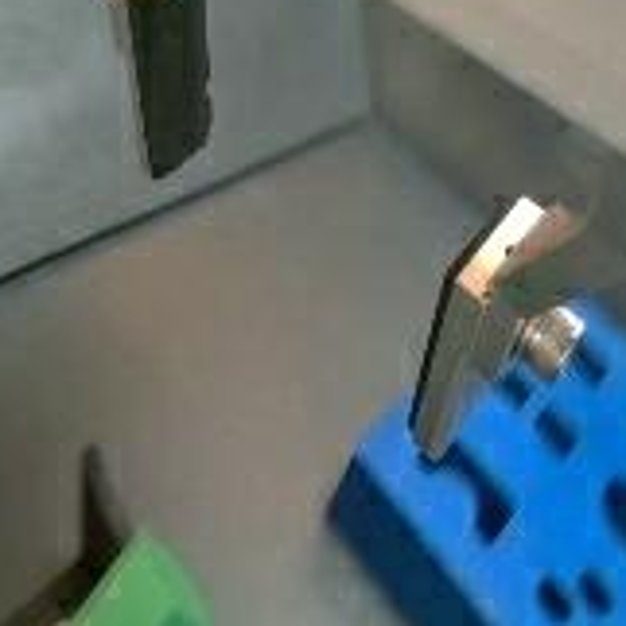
How far off is the spot at (x=491, y=491) from whoever took this picture, in inches? Return JSON. Answer: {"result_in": 13.2}
How far from the camera would you say the spot at (x=52, y=21) is, in inches? Return JSON. Answer: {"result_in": 15.5}
The spot at (x=503, y=122) or the spot at (x=161, y=573): which one is nearer the camera? Return JSON. Answer: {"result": "spot at (x=161, y=573)"}
The spot at (x=99, y=340): less than 10 in from camera? Return JSON. Answer: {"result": false}
How far would I have to move to get from the spot at (x=99, y=340) to the spot at (x=495, y=484) in a straight line, in inches? Return JSON. Answer: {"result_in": 9.4}
Please report the distance between the lens and the spot at (x=316, y=534). Report lengths in inches. Return JSON. Answer: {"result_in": 13.3}
For this image, determine the depth of the spot at (x=495, y=484). Report lengths in inches. Return JSON. Answer: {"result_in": 13.1}
